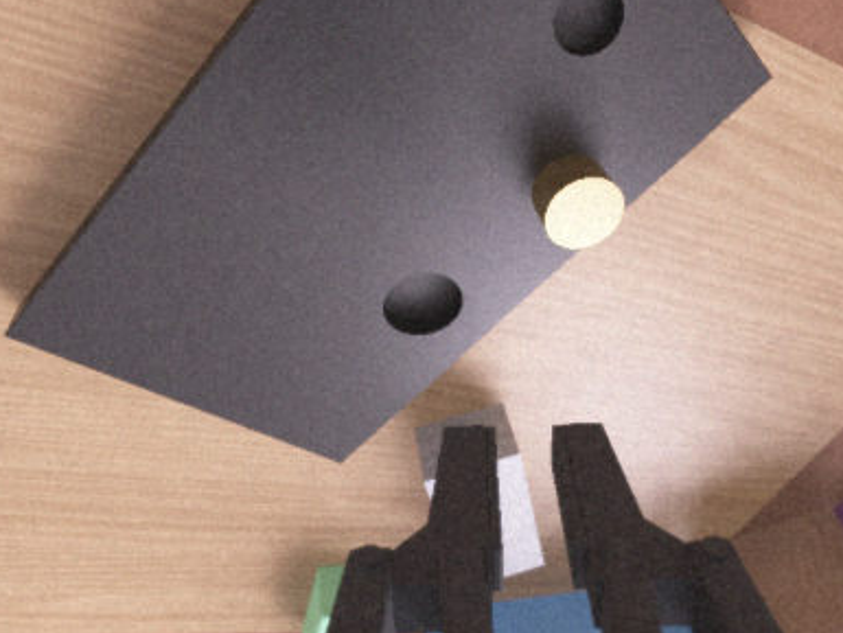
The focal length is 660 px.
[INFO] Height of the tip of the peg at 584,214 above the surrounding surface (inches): 0.5 inches
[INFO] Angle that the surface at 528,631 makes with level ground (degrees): 90 degrees
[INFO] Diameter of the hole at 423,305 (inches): 0.9 inches
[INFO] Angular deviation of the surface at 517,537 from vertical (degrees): 90 degrees
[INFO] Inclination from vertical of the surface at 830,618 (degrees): 0 degrees
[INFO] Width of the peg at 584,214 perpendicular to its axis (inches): 0.8 inches
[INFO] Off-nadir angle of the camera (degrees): 42 degrees
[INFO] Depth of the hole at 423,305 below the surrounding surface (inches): 0.3 inches
